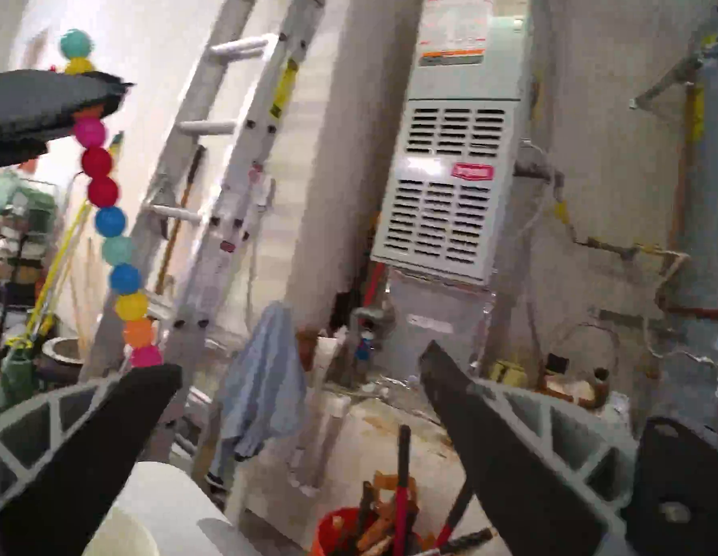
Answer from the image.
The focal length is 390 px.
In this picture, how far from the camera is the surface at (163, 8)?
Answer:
I'd estimate 184 cm.
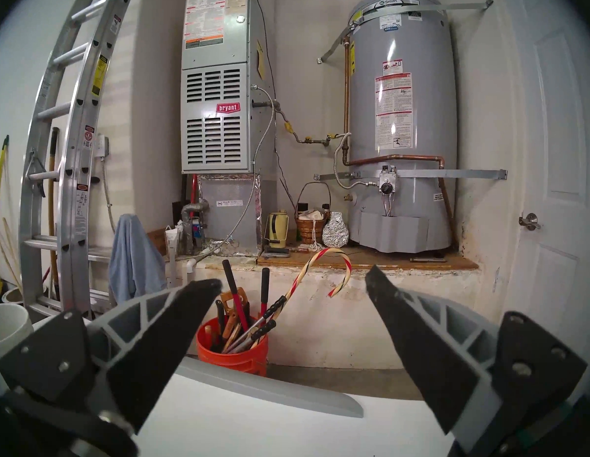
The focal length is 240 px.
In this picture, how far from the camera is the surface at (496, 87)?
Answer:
I'd estimate 90 cm.
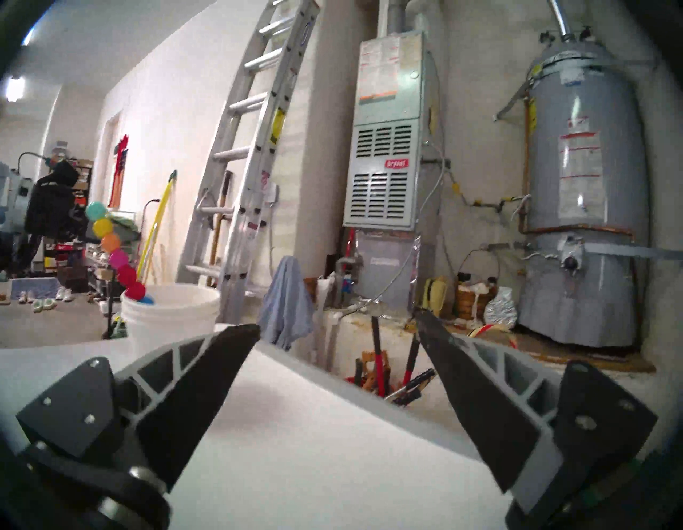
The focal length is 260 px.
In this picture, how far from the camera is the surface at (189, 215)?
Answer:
I'd estimate 194 cm.
